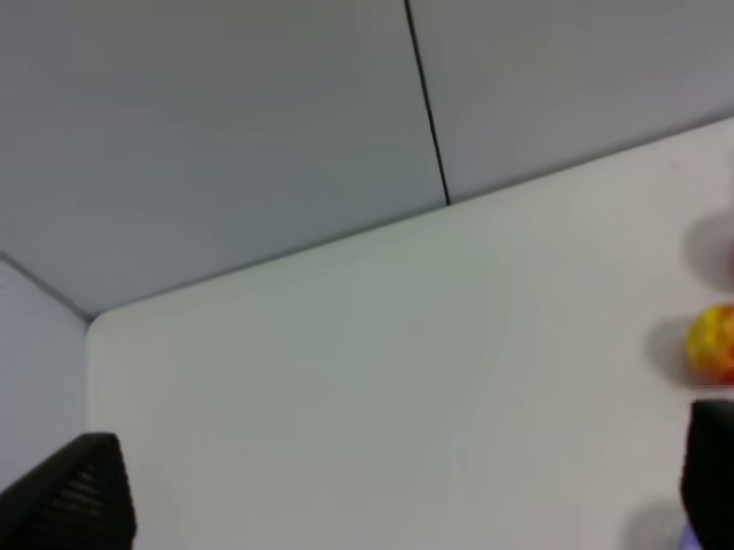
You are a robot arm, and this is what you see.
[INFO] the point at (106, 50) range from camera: 503 mm
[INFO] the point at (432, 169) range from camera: 689 mm
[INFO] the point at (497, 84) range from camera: 612 mm
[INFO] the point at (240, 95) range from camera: 561 mm
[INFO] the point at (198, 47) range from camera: 515 mm
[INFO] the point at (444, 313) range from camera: 672 mm
